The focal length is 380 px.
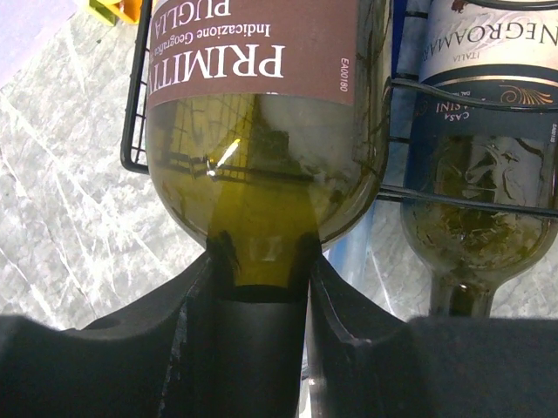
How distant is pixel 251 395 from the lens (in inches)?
4.42

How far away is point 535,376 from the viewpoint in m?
0.030

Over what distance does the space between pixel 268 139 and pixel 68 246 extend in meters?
0.289

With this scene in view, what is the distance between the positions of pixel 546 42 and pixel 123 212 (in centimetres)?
29.6

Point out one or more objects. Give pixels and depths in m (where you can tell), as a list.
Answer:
- labelled dark bottle (478, 131): 0.172 m
- green wine bottle (260, 131): 0.100 m
- black wire wine rack (134, 105)

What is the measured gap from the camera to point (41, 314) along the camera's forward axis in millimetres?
328

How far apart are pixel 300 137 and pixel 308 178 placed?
1.2cm

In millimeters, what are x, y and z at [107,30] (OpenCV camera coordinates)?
(-146, -152, 320)

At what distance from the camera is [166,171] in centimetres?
11.2

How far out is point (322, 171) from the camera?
107 millimetres

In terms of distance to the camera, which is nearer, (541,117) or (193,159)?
(193,159)

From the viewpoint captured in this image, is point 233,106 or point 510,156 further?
point 510,156

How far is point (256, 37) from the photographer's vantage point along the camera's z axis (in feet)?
0.316

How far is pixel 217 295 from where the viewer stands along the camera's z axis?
12.0cm

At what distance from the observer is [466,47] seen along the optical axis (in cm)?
17.5

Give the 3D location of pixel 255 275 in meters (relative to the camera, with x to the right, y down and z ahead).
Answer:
(-0.007, 0.020, 0.116)

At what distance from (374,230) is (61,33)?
1.045ft
